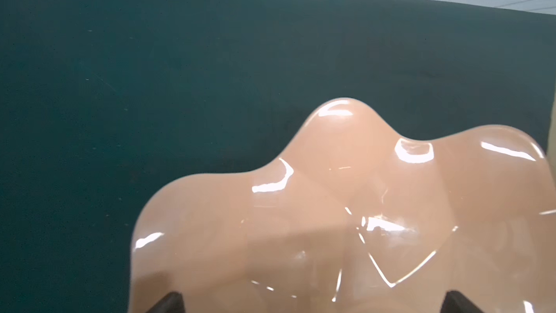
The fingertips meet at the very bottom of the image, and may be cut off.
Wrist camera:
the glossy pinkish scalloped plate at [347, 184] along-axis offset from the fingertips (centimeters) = 7.1
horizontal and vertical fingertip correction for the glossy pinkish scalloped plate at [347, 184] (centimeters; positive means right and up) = (2.0, 0.8)
